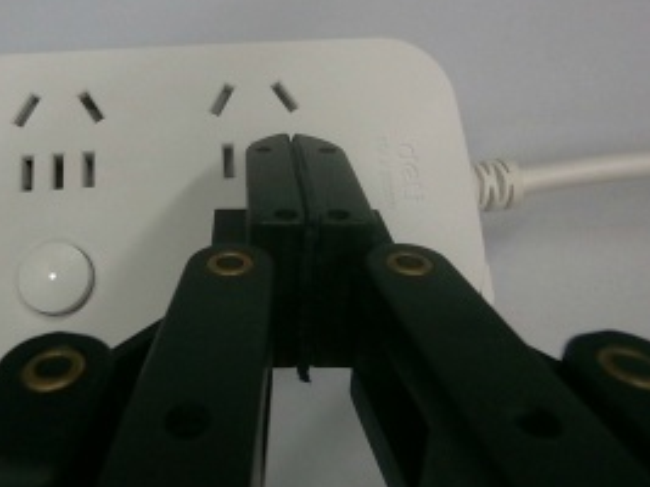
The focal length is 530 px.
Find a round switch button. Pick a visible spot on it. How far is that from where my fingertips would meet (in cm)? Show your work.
Where the fingertips would meet: at (276, 184), depth ~ 10.8 cm
Round switch button: at (54, 273), depth ~ 10.5 cm
Forward = object depth - fingertip depth = 10.5 - 10.8 = -0.3 cm
Right of the fingertips ~ -4.4 cm
Down from the fingertips ~ 1.8 cm
Distance = sqrt(forward**2 + right**2 + down**2) = sqrt((-0.3)**2 + (-4.4)**2 + 1.8**2) = 4.8 cm
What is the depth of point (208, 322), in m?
0.07
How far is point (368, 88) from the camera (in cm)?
12.0
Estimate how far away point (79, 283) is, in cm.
10.5
